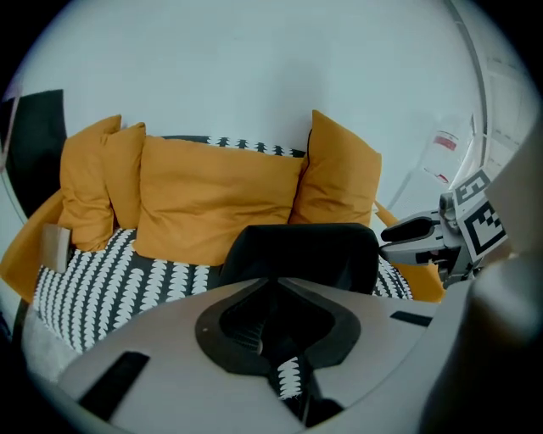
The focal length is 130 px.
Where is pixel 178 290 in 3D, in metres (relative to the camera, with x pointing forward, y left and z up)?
(0.247, 0.230, -0.184)

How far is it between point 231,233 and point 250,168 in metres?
0.179

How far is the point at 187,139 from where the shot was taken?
1.167 feet

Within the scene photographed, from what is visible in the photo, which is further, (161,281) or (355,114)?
(355,114)

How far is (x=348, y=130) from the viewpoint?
0.370 meters

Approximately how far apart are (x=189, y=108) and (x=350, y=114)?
61.2 centimetres

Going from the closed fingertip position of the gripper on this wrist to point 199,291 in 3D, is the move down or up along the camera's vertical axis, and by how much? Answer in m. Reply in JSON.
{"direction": "down", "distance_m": 0.133}

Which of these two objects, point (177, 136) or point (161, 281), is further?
point (177, 136)

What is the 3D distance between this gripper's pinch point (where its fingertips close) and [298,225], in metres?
0.114

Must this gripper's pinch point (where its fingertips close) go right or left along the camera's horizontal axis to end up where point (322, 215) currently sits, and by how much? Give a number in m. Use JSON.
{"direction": "right", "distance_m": 0.154}

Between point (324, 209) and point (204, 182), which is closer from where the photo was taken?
point (204, 182)

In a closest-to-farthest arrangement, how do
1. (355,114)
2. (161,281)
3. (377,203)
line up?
(161,281)
(355,114)
(377,203)

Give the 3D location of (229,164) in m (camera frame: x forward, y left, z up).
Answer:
(0.310, 0.111, 0.135)

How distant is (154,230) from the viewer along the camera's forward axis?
265 mm

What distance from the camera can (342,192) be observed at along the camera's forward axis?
1.228 feet

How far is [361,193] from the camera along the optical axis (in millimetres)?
394

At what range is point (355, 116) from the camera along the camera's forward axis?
40.1cm

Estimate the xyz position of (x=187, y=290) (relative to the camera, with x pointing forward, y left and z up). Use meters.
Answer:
(0.256, 0.210, -0.185)

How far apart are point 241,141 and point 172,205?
306 millimetres

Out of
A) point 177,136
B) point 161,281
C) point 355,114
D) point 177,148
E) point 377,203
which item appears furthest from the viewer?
point 377,203

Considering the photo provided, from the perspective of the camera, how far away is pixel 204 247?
292 millimetres

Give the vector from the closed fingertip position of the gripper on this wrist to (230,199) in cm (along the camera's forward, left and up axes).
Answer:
(20.7, 11.5, 9.5)

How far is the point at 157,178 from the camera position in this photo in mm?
265

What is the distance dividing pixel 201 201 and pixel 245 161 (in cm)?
15.6

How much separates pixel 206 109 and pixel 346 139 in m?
0.481

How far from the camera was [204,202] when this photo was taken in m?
0.299

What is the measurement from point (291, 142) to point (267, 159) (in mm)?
182
